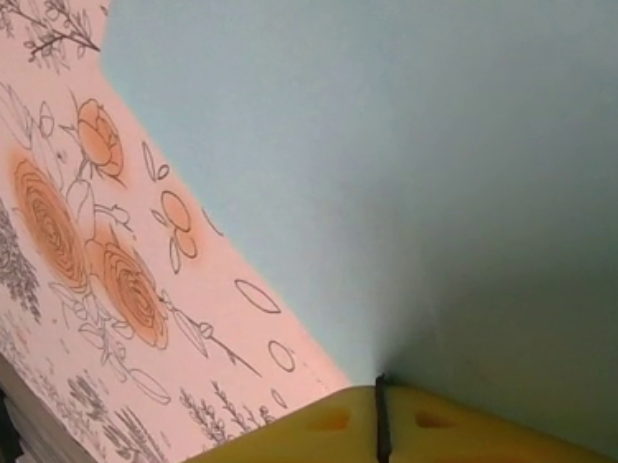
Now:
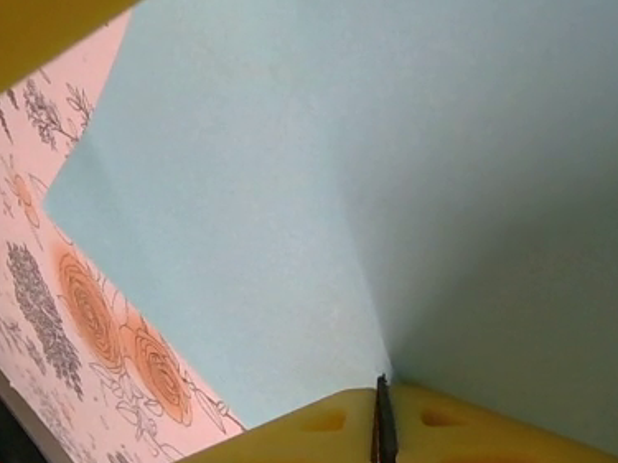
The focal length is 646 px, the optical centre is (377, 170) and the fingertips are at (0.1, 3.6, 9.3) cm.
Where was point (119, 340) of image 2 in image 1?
[84, 256]
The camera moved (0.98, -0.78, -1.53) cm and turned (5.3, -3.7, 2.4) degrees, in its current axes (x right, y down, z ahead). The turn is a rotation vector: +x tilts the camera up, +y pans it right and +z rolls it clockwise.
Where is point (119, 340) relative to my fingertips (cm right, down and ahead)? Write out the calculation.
Match in image 1: (84, 256)
Lens distortion: small
Without the rotation = (84, 256) rotated by (-5.3, 3.7, -2.4) degrees = (133, 326)
Disparity in x = 133 - 119 = 14 px
Pixels from centre = 133 - 377 = -244 px
Depth = (focal length * move right - pixels from centre * move ahead) / disparity = (646 * 0.98 - (-244) * (-1.53)) / 14 = (633.08 - 373.32) / 14 = 259.76 / 14 = 18.6 cm
Right of the camera = (x - centre x) * depth / focal length = (119 - 377) * 18.6 / 646 = -7.4 cm
Down from the camera = (y - centre y) * depth / focal length = (340 - 170) * 18.6 / 646 = 4.9 cm
From the fingertips = (right, down, depth) - fingertips = (-7.4, 4.9, 18.6) - (0.1, 3.6, 9.3) = (-7.5, 1.3, 9.3) cm
Between the fingers? no
